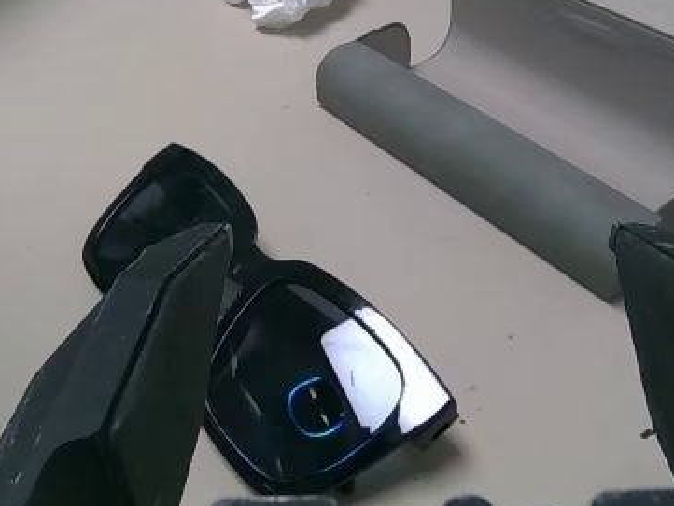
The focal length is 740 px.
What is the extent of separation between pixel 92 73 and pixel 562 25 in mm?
206

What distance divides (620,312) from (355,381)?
9.4 cm

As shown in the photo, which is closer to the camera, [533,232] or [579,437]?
[579,437]

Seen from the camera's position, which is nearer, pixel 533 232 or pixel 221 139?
pixel 533 232

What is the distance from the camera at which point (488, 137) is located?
25.9 centimetres

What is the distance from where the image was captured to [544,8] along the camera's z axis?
11.80 inches

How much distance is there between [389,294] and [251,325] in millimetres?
49

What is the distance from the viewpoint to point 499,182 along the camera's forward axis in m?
0.248

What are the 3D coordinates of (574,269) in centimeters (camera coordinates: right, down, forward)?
(7.7, 0.5, 24.0)

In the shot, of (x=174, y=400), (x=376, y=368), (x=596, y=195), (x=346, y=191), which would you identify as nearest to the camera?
(x=174, y=400)

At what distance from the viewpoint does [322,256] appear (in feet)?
0.806

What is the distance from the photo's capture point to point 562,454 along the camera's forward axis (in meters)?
0.195

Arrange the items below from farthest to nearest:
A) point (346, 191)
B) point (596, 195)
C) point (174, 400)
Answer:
point (346, 191)
point (596, 195)
point (174, 400)

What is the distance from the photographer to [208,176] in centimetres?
24.8

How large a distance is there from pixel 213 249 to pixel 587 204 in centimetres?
15.3

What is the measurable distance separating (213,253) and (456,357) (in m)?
0.118

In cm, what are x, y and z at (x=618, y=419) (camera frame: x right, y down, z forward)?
(7.7, 4.5, 20.4)

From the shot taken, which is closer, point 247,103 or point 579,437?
point 579,437

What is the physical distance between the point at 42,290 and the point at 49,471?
0.541 feet

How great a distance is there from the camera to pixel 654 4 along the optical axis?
408 mm

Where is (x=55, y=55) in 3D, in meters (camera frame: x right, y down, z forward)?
(-0.132, -0.093, 0.338)

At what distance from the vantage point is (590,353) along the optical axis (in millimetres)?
220

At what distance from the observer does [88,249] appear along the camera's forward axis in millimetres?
237
